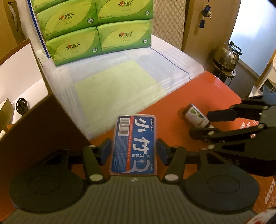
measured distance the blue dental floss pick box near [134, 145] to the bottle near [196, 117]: 10.5 cm
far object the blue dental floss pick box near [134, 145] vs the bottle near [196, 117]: The bottle
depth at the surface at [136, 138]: 14.2 cm
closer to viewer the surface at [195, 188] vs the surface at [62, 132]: The surface at [195, 188]
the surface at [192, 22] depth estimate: 59.8 cm
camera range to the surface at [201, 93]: 23.3 cm
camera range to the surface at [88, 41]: 25.9 cm
